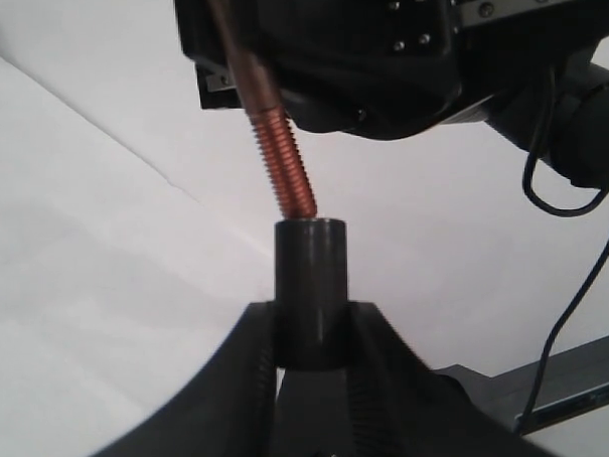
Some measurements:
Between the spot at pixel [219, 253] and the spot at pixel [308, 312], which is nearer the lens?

the spot at pixel [308, 312]

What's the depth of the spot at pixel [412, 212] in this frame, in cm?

68.9 centimeters

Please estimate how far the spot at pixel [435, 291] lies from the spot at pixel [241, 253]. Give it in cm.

28.6 centimeters

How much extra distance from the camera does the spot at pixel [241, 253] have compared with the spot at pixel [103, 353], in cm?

26.3 centimeters

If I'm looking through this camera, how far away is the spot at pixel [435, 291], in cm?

72.8 centimeters

